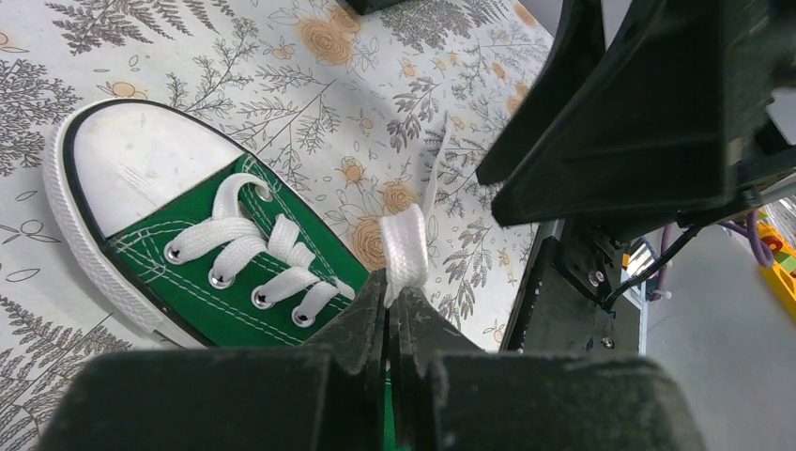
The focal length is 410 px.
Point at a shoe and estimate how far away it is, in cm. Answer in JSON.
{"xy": [203, 246], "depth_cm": 14.9}
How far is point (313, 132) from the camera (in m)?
0.269
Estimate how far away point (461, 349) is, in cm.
7.8
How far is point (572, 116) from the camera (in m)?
0.147
